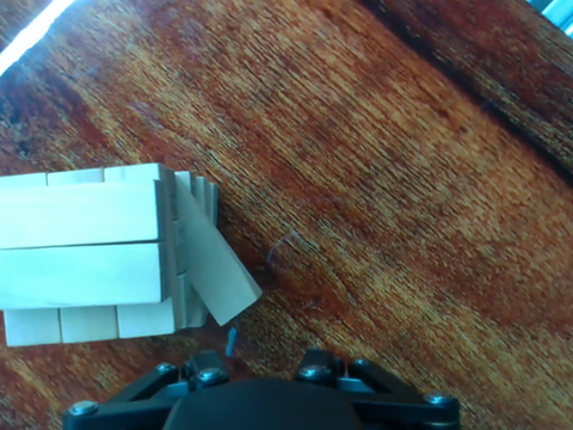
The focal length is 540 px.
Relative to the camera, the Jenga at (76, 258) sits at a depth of 22.5 centimeters.
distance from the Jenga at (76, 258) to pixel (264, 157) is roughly 13.4 centimeters
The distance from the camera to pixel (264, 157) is 32.3 centimeters.
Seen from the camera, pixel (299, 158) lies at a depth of 32.2 centimeters.
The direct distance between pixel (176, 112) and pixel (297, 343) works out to 15.7 centimeters.
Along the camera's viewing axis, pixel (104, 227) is 22.6 centimeters out.
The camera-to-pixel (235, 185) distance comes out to 32.4 centimeters.
